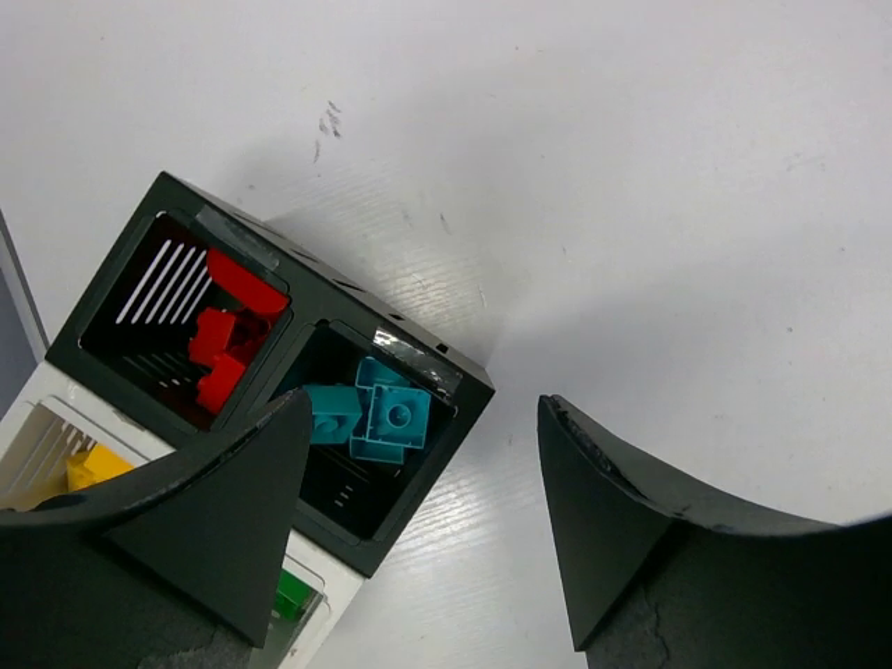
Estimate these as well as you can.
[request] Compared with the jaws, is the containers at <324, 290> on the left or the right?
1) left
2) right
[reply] 1
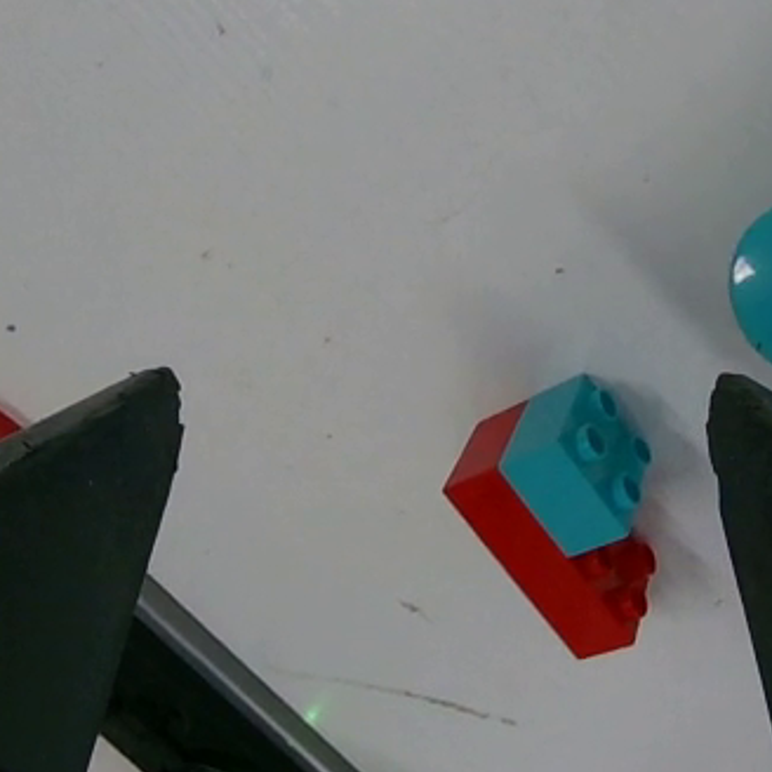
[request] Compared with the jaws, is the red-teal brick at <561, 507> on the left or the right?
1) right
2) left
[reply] 1
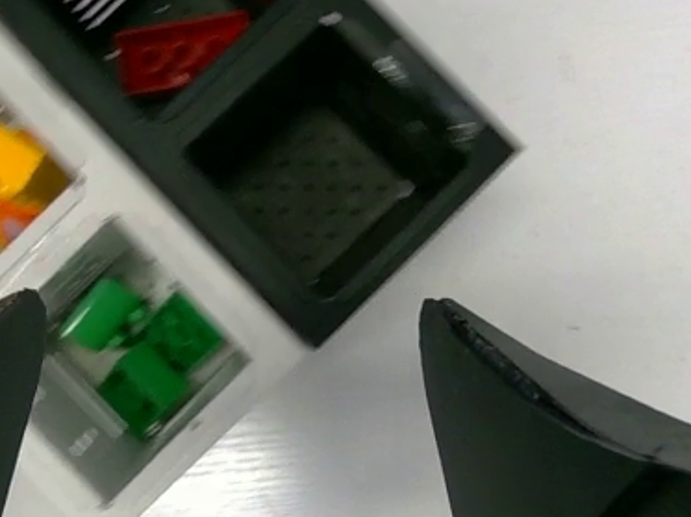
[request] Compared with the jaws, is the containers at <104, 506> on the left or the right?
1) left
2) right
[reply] 1
